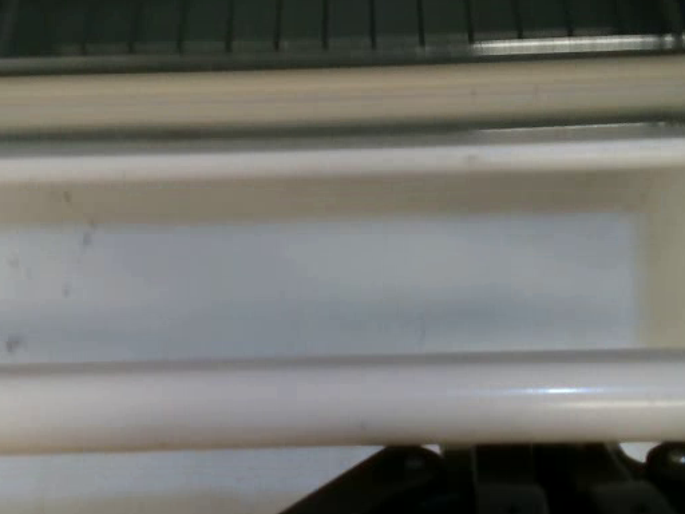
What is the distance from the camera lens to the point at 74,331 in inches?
14.33

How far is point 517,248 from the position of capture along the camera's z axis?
1.234 ft

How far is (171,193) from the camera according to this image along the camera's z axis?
0.404 metres

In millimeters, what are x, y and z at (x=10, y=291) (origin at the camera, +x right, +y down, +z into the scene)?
(-152, 16, 377)

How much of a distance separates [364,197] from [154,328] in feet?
0.387

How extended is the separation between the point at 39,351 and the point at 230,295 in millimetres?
85

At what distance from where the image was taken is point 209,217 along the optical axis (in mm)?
396

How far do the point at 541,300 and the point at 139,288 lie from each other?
183mm

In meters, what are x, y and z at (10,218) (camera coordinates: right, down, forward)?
(-0.161, -0.018, 0.400)

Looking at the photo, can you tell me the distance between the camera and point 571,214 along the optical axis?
1.261 feet

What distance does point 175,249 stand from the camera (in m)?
0.387

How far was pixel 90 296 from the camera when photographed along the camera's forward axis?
14.75 inches

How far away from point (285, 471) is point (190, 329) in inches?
3.10

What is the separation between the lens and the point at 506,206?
0.389 meters

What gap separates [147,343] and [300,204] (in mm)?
99

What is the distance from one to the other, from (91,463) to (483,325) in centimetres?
17.4

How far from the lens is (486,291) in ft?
1.199

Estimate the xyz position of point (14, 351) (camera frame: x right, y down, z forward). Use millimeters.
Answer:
(-143, 41, 359)
